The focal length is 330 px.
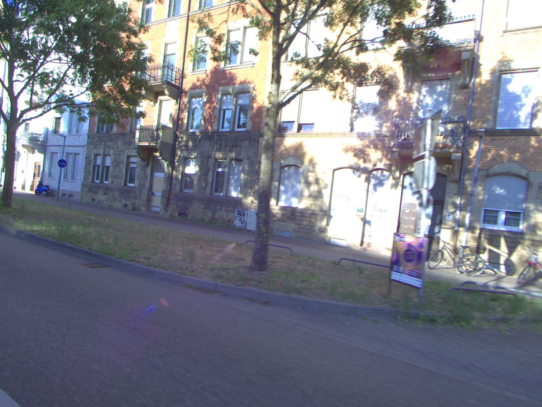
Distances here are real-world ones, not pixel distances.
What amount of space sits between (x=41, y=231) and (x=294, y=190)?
10629mm

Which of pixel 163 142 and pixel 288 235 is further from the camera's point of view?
pixel 163 142

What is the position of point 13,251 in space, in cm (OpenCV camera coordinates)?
(-549, 99, 706)

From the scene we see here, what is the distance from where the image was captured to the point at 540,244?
11.4 meters

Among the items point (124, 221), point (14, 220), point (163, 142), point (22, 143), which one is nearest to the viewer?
point (14, 220)

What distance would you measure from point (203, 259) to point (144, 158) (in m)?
15.6

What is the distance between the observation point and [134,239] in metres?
9.70

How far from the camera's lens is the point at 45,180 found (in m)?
28.1

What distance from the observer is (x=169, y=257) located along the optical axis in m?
7.70

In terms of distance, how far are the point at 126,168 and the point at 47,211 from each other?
26.5 ft

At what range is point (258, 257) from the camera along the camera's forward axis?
22.3 ft

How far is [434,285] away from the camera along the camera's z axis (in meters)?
8.55

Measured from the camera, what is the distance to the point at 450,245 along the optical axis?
41.6 feet

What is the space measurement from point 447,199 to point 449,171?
3.39 ft

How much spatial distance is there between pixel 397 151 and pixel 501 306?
7486mm

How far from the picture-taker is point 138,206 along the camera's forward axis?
2183 cm

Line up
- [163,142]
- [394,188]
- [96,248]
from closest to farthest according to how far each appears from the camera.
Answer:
[96,248] → [394,188] → [163,142]

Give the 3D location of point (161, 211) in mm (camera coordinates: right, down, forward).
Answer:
(-6797, 462, 20729)

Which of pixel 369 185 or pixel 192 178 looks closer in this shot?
pixel 369 185

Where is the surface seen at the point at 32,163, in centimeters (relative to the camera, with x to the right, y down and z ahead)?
(-2098, -339, 2936)

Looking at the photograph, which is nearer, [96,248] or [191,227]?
[96,248]

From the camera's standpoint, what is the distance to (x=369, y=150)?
14.5m

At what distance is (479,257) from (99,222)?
14.1 m
